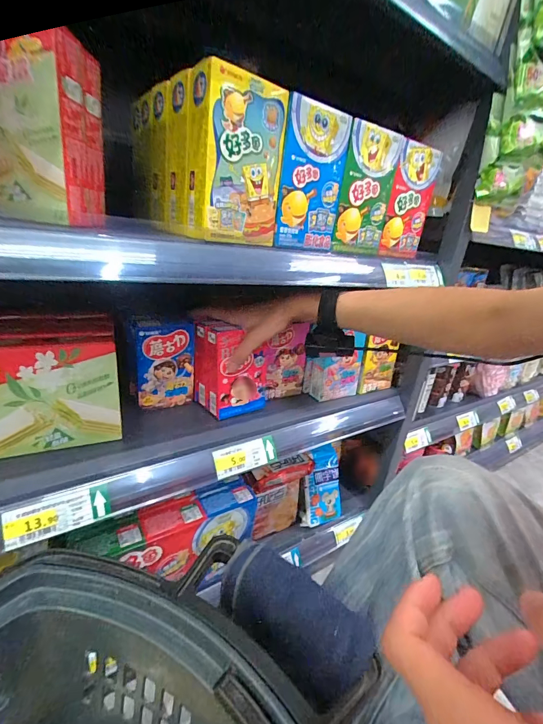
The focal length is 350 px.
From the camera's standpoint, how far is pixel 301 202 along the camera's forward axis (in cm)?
40.7

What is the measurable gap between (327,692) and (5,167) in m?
0.49

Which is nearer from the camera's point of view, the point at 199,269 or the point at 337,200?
the point at 199,269

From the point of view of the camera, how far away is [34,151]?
28.8 centimetres

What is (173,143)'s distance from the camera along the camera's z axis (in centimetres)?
37.3

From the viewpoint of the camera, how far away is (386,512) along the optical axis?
0.41m

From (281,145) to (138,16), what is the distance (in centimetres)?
16.1

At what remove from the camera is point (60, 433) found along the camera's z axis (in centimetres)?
42.3

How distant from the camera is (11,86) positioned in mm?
272

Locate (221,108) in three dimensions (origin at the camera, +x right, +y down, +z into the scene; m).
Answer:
(-0.046, -0.233, 0.318)

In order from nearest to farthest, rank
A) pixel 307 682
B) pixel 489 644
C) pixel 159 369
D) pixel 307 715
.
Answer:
pixel 489 644 → pixel 307 715 → pixel 307 682 → pixel 159 369

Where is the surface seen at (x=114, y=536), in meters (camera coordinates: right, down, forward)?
(-0.210, 0.232, 0.461)

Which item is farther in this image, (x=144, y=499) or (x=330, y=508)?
(x=330, y=508)

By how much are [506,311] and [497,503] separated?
0.19m

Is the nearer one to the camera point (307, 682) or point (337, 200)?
point (307, 682)

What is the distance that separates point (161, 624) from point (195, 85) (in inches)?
18.85

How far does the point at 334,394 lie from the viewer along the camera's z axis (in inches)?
24.88

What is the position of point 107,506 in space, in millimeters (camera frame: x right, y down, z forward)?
(-182, 161, 384)

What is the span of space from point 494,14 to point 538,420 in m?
1.37

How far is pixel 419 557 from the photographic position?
374 mm

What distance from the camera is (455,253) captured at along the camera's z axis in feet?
1.85

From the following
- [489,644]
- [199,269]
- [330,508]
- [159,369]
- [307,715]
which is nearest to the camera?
[489,644]

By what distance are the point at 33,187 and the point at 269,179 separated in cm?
22.2
